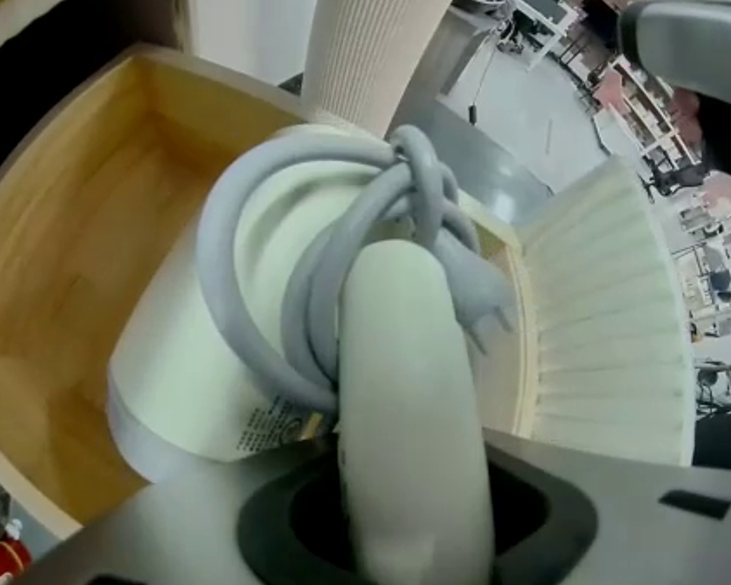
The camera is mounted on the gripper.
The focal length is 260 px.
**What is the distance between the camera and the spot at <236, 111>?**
12.8 cm.

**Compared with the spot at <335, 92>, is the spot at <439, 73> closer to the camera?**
No.

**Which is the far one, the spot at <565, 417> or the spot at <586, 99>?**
The spot at <586, 99>.

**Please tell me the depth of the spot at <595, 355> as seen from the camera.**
8.8 cm.

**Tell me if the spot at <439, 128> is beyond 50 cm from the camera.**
Yes.

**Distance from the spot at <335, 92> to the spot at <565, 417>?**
73.4 cm.

